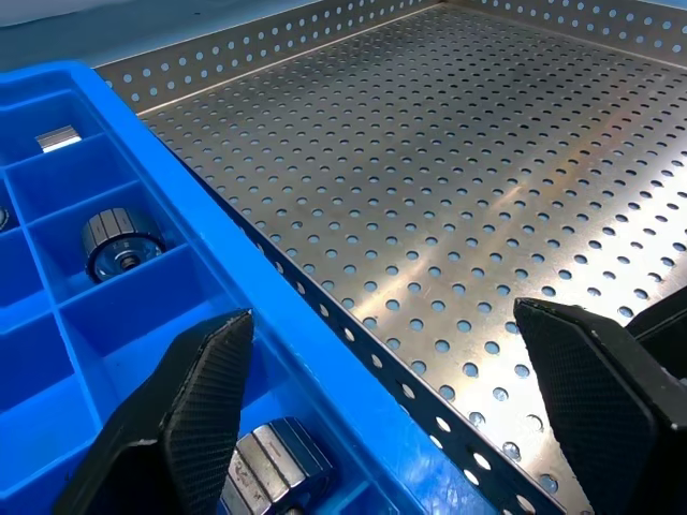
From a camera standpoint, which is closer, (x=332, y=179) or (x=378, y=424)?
(x=378, y=424)

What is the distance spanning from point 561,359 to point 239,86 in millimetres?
370

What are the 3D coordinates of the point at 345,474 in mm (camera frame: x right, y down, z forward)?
(0, 63, 123)

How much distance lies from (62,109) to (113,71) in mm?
90

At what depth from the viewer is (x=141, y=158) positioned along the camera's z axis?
175mm

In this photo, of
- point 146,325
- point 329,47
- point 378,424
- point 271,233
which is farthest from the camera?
point 329,47

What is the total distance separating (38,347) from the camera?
0.15 m

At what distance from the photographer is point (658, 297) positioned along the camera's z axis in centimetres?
21.1

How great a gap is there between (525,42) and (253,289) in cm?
42.3

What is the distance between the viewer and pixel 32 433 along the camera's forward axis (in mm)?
154

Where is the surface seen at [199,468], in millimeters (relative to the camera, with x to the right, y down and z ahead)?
(-25, 35, 71)

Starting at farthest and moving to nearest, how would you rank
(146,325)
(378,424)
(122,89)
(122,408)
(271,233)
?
(122,89)
(271,233)
(146,325)
(378,424)
(122,408)

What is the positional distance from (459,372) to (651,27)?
391 millimetres

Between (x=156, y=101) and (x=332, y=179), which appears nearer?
(x=332, y=179)

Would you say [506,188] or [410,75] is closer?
[506,188]

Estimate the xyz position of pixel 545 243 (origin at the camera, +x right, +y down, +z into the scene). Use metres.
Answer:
(0.113, -0.009, 0.238)

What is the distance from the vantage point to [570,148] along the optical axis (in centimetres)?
29.9

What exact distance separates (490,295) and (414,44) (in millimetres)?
316

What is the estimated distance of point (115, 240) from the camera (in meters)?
0.18

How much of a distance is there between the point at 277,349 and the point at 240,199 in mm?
168

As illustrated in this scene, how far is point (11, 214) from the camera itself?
0.21m

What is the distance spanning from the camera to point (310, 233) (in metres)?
0.25

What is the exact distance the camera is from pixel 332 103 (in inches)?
13.89
